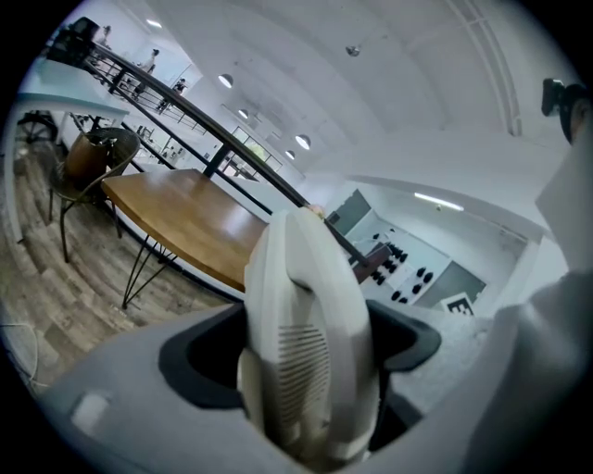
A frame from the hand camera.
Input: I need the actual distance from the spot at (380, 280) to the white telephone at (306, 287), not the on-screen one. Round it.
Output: ~15 feet
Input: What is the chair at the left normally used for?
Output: A chair is normally used for sitting on.
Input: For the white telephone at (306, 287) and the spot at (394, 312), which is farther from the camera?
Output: The white telephone at (306, 287)
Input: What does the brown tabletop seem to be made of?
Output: The brown tabletop seems to be made of wood.
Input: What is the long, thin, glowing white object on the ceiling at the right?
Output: It is a tube-shaped ceiling light.
